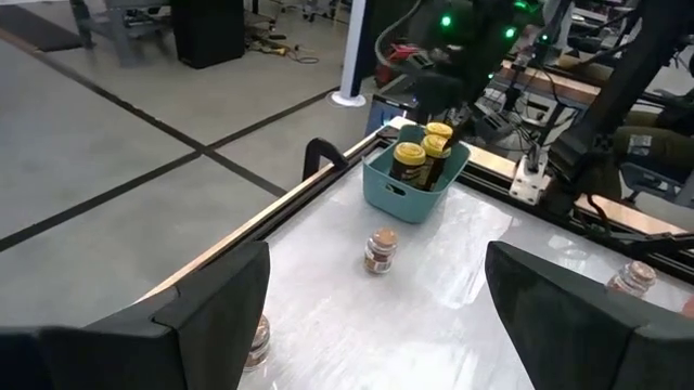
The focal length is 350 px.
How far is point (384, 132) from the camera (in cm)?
79.5
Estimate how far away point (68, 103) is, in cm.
240.3
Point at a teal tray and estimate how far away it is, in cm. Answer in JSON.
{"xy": [392, 195], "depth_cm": 56.2}
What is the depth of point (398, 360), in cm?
40.2
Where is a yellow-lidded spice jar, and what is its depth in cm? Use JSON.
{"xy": [408, 155], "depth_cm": 54.9}
